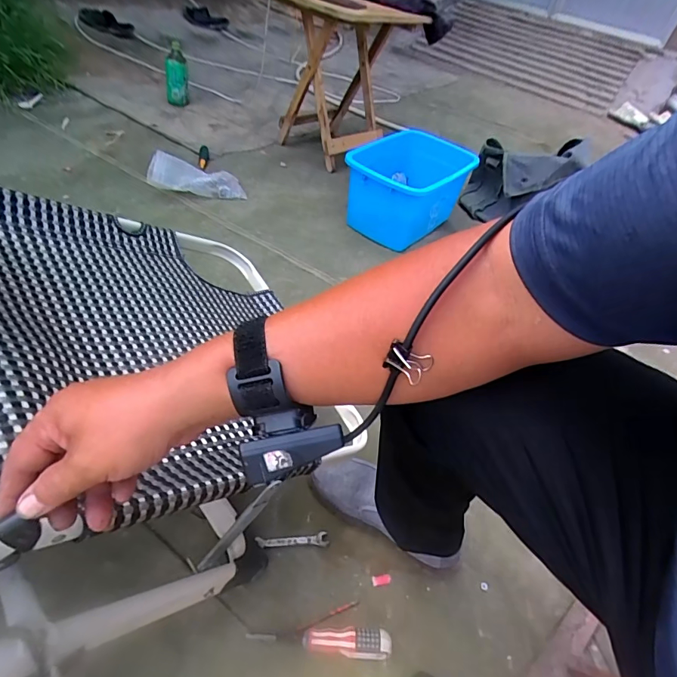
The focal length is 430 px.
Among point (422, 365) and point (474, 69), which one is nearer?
point (422, 365)

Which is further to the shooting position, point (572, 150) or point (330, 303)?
point (572, 150)

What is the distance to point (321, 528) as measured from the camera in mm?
674

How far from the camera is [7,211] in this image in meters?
0.571

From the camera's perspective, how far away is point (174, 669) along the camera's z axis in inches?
20.33

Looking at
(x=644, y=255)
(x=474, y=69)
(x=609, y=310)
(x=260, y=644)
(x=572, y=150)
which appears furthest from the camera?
(x=474, y=69)

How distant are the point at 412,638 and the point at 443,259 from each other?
587 mm

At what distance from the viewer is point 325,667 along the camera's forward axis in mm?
558

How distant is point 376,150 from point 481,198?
0.401 metres

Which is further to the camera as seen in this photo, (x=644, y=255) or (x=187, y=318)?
(x=187, y=318)

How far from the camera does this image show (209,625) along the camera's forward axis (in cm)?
55.4

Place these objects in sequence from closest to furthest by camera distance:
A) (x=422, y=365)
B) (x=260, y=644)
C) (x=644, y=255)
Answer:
1. (x=644, y=255)
2. (x=422, y=365)
3. (x=260, y=644)

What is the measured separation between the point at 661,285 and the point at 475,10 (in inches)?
98.64

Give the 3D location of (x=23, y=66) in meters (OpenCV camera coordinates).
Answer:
(-1.097, -0.945, 1.499)

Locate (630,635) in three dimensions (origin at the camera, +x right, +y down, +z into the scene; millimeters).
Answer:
(186, 190, 275)

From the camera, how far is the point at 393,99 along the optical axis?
6.984 ft

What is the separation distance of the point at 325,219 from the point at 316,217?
0.026 metres

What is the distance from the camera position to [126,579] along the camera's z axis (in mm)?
594

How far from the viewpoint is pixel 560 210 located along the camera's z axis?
21.7 cm

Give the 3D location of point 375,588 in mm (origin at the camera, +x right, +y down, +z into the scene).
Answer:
(54, 368, 636)

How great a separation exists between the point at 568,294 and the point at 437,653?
600 millimetres

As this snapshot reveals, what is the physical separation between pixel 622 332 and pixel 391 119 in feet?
6.767

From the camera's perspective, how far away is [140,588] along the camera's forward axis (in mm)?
600
